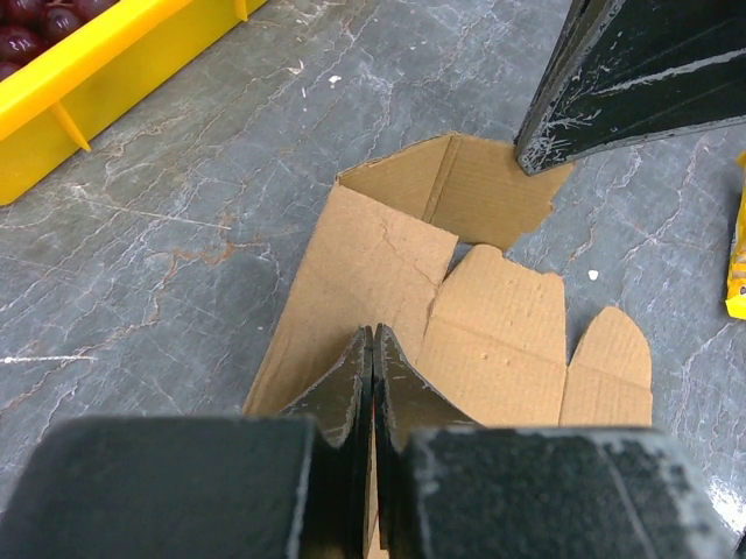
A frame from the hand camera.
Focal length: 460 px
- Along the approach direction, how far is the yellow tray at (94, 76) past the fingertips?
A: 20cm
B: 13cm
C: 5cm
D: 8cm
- B
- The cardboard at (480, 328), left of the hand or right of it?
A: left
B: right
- B
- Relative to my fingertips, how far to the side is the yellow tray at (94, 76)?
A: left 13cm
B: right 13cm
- A
